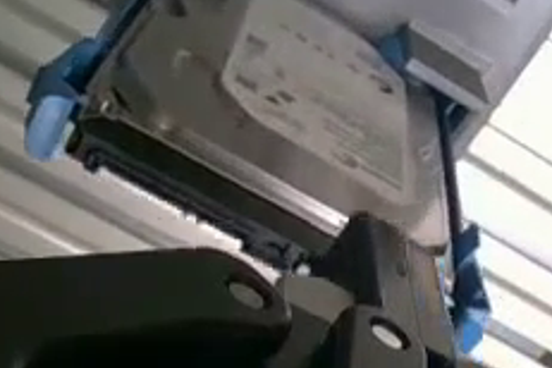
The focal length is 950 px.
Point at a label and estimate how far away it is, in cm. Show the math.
Location: (304, 75)
Opposite edges: (240, 37), (410, 140)
Span in pixels = √((410 − 240)² + (140 − 37)²) = 199 px
True span ≈ 5.8 cm
Depth = focal length × true span / span in pixels = 950 × 5.8 / 199 = 27.7 cm
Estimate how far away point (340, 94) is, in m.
0.28
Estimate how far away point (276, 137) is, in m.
0.23
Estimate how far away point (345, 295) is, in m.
0.13
